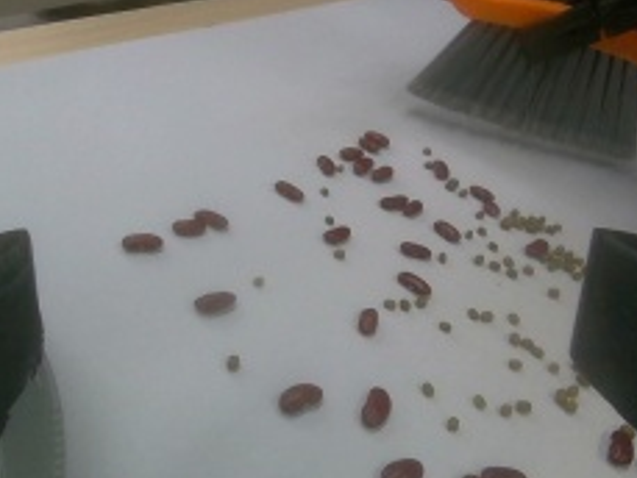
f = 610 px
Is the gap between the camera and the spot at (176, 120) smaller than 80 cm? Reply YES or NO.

YES

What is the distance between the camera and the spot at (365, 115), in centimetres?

40.2 cm

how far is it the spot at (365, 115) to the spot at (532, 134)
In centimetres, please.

10.9 cm

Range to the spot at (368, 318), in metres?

0.252 m

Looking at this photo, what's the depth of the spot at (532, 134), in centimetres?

41.1 cm

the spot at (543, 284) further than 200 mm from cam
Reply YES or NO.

YES

